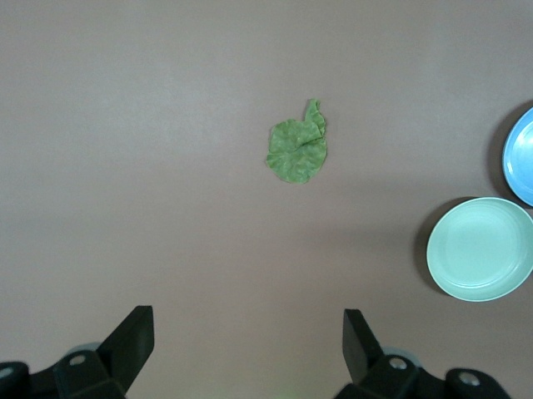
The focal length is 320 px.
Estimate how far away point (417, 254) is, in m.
0.613
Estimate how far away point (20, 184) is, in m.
0.615
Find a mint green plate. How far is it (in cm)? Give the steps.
Location: (480, 245)
Edges: (479, 198), (479, 301)
Size in the image = 301 - 198 = 103 px
Actual size ≈ 19.6 cm
Depth = focal length · actual size / size in the image = 320 · 19.6 / 103 = 60.9 cm
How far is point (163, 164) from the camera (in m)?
0.599
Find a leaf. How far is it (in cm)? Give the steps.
Location: (296, 149)
Edges: (291, 182), (303, 122)
Size in the image = √((303 - 291)² + (182 - 122)²) = 61 px
Actual size ≈ 11.0 cm
Depth = focal length · actual size / size in the image = 320 · 11.0 / 61 = 57.7 cm
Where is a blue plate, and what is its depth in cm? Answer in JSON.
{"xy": [519, 145], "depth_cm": 56.3}
